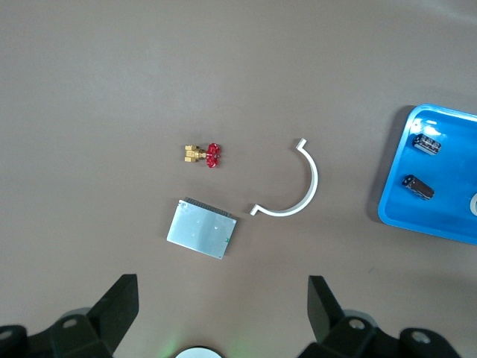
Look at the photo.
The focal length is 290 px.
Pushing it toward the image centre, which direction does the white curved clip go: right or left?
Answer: left
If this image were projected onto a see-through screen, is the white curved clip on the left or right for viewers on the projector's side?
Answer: right
